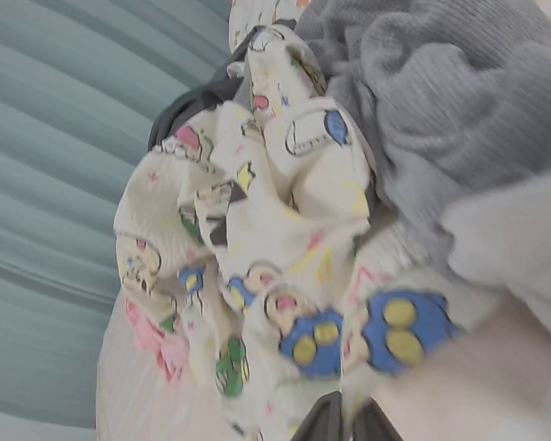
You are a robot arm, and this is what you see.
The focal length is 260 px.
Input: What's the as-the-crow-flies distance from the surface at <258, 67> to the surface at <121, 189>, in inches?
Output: Approximately 49.0 inches.
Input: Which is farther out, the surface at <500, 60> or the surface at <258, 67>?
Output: The surface at <258, 67>.
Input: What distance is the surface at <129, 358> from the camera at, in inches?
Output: Approximately 23.1 inches.
